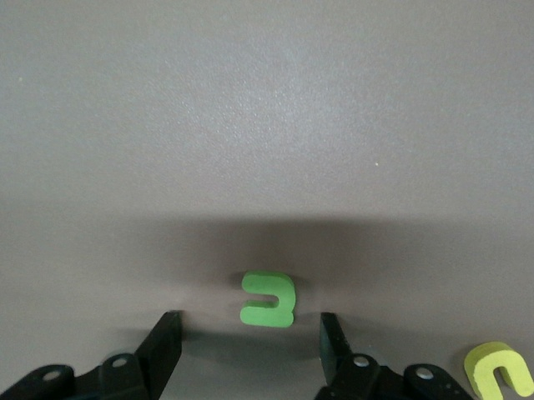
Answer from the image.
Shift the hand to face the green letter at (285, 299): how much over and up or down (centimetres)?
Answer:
right: 1.8 cm, up: 2.1 cm
